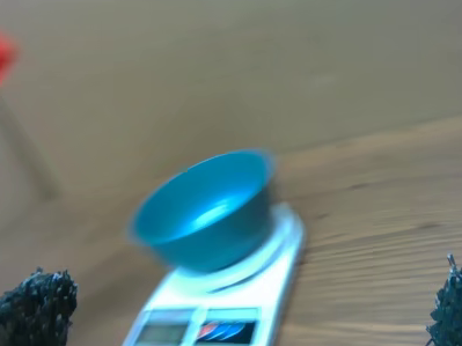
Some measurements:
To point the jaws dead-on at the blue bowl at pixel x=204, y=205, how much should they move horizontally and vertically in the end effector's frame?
The alignment correction needed for the blue bowl at pixel x=204, y=205 in gripper coordinates is 2.9in left and 7.4in down.
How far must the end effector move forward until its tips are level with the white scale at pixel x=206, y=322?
Approximately 7.2in.
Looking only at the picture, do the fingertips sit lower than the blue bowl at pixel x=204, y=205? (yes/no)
Yes.
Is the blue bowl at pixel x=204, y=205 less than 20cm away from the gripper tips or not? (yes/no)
No
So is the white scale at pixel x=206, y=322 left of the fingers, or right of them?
Left for the white scale at pixel x=206, y=322.
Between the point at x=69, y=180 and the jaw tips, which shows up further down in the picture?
In the picture, the jaw tips appear further down.
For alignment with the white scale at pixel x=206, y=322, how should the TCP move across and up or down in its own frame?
It's 2.0in left and 8.5in down in the gripper's frame.
